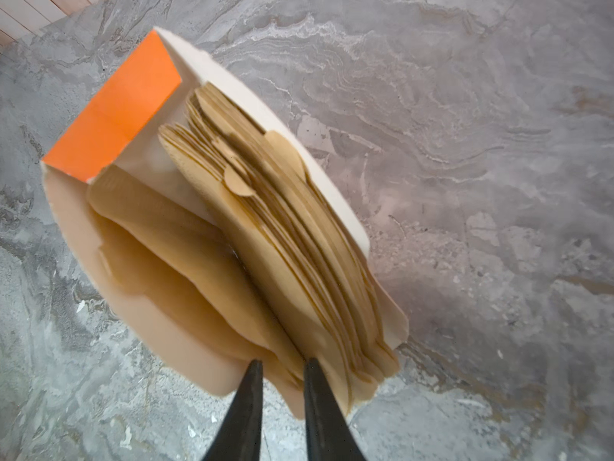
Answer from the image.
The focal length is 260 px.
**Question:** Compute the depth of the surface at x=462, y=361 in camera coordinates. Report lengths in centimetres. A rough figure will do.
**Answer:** About 13 centimetres.

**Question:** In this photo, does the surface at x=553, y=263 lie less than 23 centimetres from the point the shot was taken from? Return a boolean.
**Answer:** true

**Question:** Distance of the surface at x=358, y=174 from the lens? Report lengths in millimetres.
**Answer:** 163 millimetres, roughly.

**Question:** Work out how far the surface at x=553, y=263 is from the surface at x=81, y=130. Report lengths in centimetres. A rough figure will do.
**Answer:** Close to 19 centimetres.

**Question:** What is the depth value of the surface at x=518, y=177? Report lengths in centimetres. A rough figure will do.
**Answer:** The surface at x=518, y=177 sits about 14 centimetres away.

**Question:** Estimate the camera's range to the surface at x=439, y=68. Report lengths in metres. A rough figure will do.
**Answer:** I'd estimate 0.16 metres.

